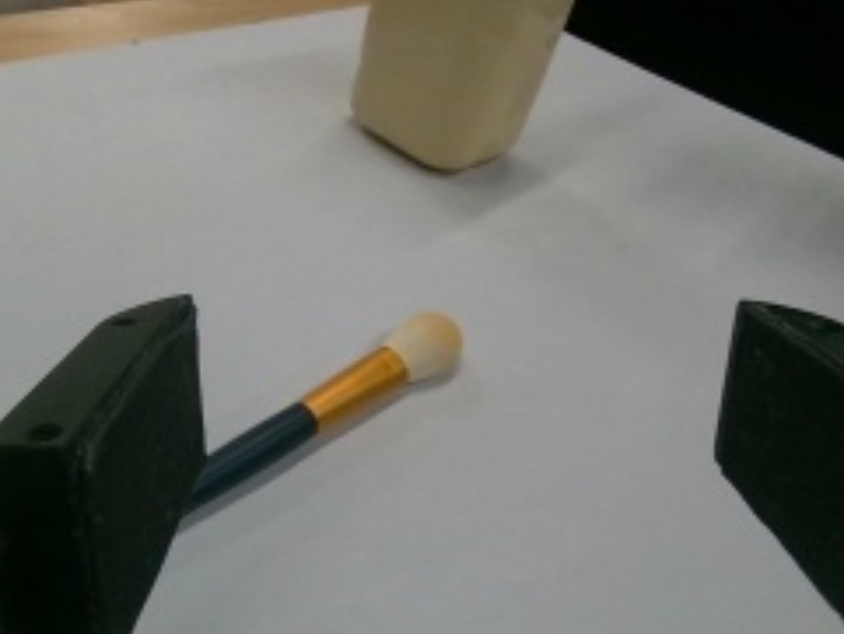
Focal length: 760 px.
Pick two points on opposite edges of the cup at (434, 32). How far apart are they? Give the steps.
Physical span ≈ 9.6 cm
Edge pixels: (373, 8), (542, 76)
Apparent span = √((542 − 373)² + (76 − 8)²) = 182 px
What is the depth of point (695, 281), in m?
0.395
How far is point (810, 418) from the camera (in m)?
0.084
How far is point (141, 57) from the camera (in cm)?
43.9
